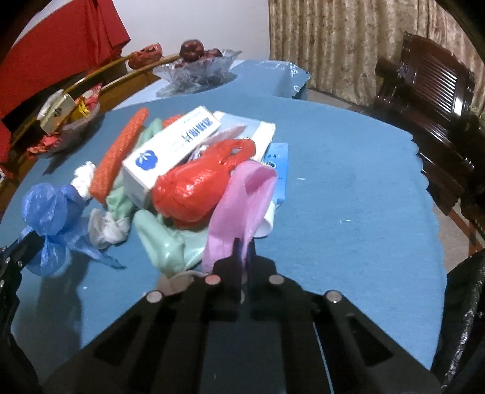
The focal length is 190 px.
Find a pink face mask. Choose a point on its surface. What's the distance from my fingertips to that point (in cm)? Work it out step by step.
Where the fingertips would meet: at (244, 249), depth: about 12.9 cm
Pink face mask: at (242, 197), depth: about 10.9 cm
Forward = object depth - fingertip depth = 10.9 - 12.9 = -2.0 cm
Right of the fingertips: about -0.1 cm
Down from the fingertips: about -3.7 cm
Distance = sqrt(forward^2 + right^2 + down^2) = sqrt((-2.0)^2 + (-0.1)^2 + (-3.7)^2) = 4.2 cm
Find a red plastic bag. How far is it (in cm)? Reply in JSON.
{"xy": [194, 188], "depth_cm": 11.1}
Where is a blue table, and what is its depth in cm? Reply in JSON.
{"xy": [349, 170], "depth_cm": 19.3}
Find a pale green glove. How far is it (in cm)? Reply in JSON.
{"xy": [167, 239], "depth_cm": 12.4}
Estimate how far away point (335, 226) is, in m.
0.15
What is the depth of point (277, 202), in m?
0.17
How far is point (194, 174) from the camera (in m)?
0.12
